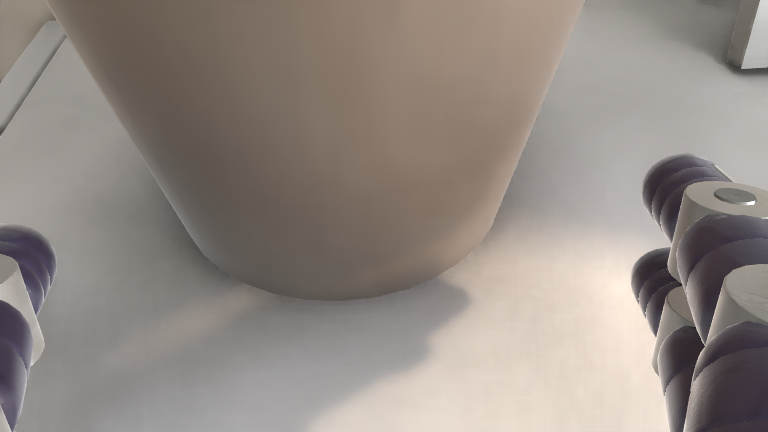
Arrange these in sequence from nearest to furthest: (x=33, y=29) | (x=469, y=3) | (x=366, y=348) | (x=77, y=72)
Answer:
(x=469, y=3) < (x=366, y=348) < (x=77, y=72) < (x=33, y=29)

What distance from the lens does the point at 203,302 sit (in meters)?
0.164

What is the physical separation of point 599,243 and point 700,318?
0.099 metres

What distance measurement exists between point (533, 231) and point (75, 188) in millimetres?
159

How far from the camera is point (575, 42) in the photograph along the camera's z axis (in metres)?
0.278

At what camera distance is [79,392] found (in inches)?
5.64

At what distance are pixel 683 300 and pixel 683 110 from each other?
0.493 ft

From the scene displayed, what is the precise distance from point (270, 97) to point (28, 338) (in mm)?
60

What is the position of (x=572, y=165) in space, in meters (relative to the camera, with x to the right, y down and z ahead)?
(0.069, -0.019, 0.208)

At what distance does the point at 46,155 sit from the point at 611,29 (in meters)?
0.264

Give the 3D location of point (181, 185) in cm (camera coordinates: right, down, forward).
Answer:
(-5.0, -0.7, 13.9)

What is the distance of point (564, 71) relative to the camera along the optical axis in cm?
25.8

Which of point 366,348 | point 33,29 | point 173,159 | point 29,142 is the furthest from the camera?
point 33,29

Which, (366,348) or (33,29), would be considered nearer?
(366,348)

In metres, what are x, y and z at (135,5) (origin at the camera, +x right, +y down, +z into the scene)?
(-0.041, -0.035, 0.094)

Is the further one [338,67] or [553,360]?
[553,360]

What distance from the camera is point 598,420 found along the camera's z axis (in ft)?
0.449

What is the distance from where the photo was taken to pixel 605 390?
14.3cm

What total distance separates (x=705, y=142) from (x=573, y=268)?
3.61 inches

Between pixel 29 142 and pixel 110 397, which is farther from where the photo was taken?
pixel 29 142

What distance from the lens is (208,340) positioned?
15.4 cm

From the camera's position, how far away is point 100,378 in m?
0.146

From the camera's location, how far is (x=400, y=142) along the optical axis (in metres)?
0.117
